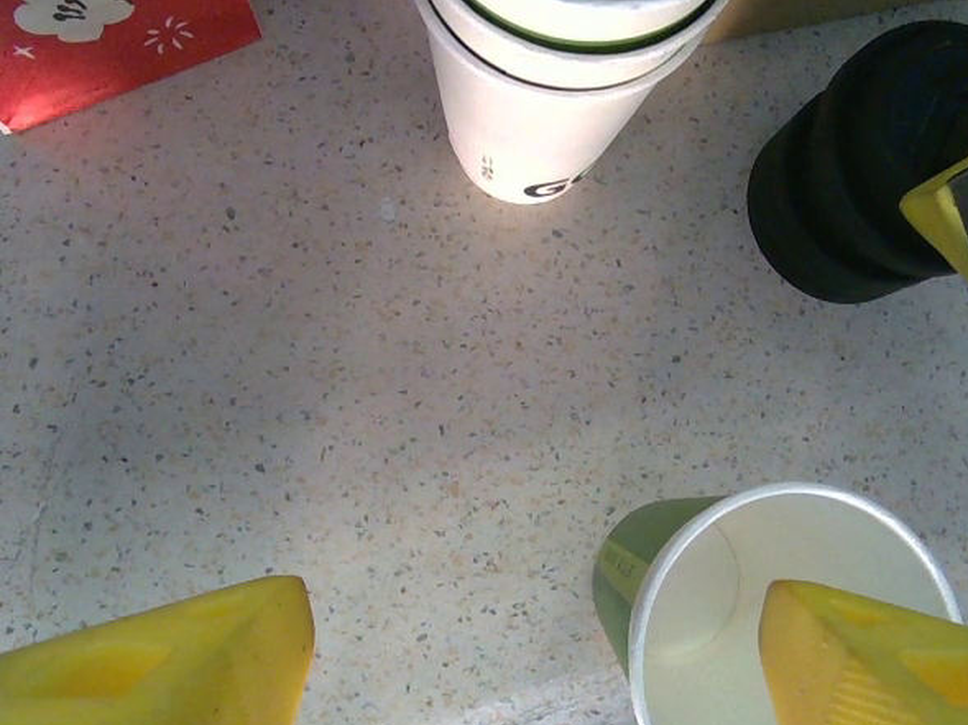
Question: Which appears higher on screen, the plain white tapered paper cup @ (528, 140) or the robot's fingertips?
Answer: the plain white tapered paper cup @ (528, 140)

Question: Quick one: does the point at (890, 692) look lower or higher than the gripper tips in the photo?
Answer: lower

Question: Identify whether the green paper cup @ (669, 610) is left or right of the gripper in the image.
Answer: right

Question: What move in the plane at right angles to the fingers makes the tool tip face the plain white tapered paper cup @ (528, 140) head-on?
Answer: left by 0.003 m, up by 0.049 m

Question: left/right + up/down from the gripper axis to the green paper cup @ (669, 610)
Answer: right by 0.056 m, down by 0.132 m

